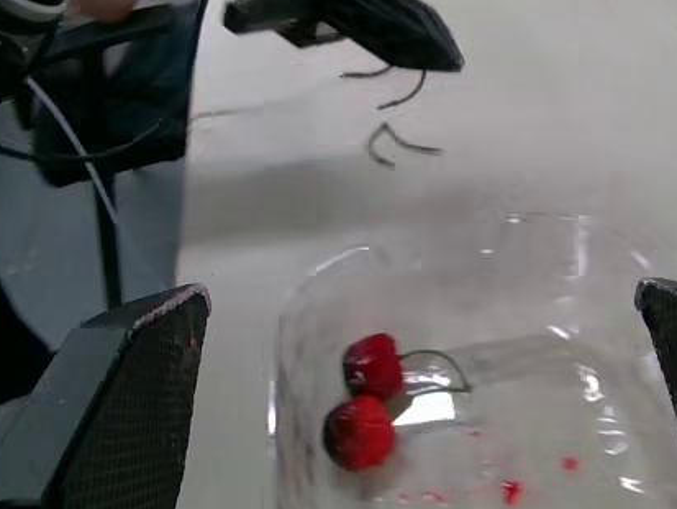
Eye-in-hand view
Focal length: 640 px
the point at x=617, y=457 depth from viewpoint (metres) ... 0.267
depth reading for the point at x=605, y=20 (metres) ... 0.474
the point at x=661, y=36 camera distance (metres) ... 0.449
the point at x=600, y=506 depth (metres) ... 0.256
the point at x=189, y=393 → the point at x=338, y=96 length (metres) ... 0.414
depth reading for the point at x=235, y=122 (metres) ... 0.487
